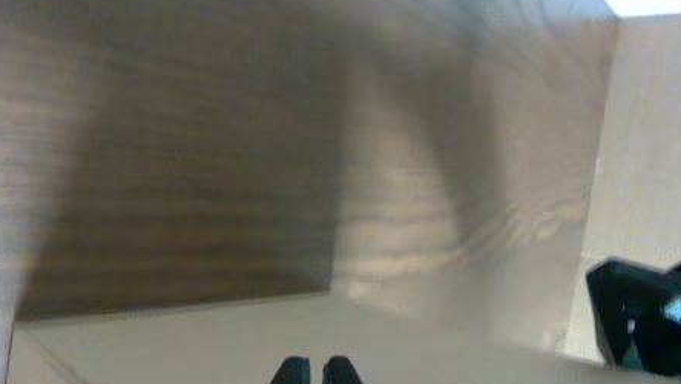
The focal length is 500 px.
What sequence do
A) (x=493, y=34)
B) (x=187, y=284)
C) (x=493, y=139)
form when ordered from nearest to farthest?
(x=187, y=284) < (x=493, y=34) < (x=493, y=139)

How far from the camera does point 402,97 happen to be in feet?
1.19

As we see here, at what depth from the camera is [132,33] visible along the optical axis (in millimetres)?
195

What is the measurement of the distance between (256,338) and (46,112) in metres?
0.12

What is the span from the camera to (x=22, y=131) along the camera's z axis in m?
0.17

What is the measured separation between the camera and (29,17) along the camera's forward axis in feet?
0.54

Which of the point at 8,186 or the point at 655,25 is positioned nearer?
the point at 8,186

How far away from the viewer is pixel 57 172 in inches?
7.10

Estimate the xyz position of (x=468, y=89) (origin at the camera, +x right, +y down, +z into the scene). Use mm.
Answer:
(112, -89, 447)

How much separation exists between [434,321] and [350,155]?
0.22 m

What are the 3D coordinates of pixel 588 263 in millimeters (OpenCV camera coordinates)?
(416, 121, 857)

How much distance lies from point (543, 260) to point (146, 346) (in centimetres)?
63.7

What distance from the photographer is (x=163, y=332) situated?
204 mm

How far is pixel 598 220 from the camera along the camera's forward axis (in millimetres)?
823

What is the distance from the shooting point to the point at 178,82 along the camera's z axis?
0.22 metres

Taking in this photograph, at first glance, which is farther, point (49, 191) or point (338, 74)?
point (338, 74)

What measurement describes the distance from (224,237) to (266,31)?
0.11 metres

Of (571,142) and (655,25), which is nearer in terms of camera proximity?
(571,142)

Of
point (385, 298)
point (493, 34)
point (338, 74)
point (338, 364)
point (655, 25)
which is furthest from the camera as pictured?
point (655, 25)

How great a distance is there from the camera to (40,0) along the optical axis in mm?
168

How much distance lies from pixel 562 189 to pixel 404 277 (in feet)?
1.31

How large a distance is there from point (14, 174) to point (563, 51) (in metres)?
0.62

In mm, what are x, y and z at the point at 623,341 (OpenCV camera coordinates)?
(129, 69, 232)
